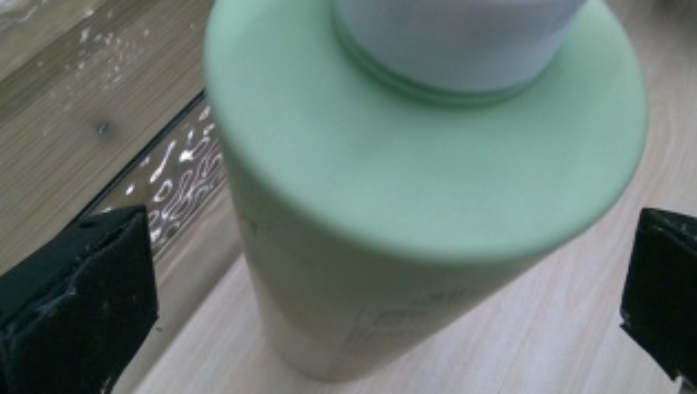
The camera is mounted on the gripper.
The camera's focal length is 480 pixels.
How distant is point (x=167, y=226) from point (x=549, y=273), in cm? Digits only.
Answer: 20.5
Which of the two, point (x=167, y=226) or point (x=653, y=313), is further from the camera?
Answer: point (x=167, y=226)
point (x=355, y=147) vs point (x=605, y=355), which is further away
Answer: point (x=605, y=355)
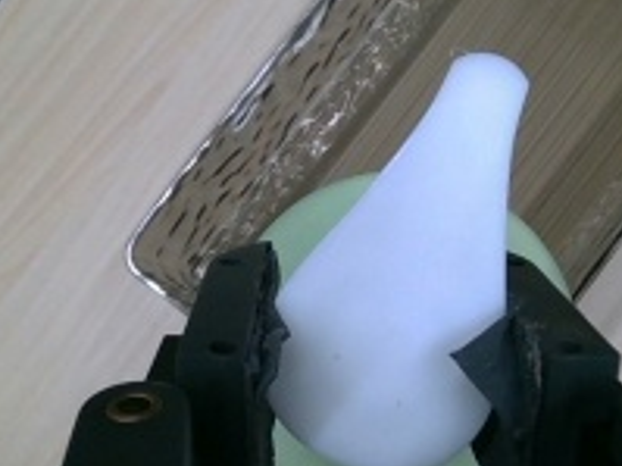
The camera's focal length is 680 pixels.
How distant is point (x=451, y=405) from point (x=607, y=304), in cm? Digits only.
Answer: 25.6
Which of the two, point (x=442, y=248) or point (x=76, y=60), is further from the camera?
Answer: point (x=76, y=60)
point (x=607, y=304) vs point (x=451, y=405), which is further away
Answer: point (x=607, y=304)
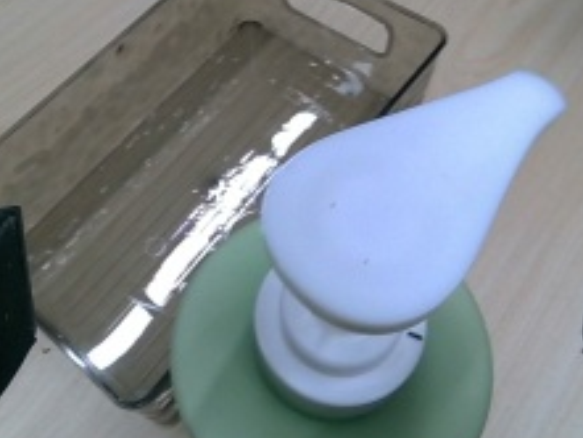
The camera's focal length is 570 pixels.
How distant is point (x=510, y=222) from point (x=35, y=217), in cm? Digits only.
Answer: 29.4
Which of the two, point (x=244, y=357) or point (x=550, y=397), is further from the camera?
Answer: point (x=550, y=397)
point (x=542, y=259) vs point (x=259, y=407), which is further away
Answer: point (x=542, y=259)
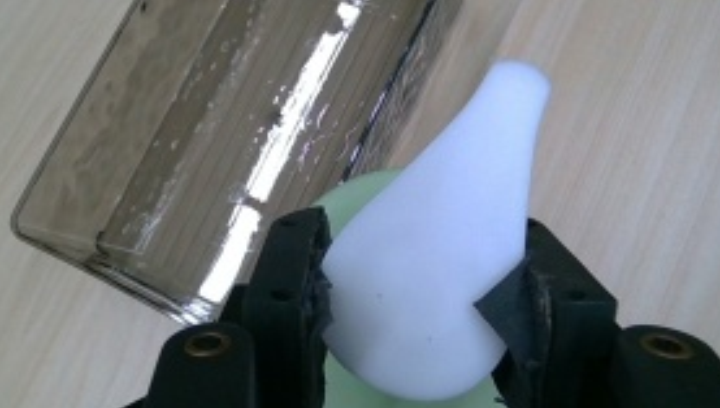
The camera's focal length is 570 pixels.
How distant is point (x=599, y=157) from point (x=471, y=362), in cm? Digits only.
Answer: 28.1
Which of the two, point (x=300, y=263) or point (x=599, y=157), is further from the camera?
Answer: point (x=599, y=157)
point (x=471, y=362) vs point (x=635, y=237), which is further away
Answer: point (x=635, y=237)
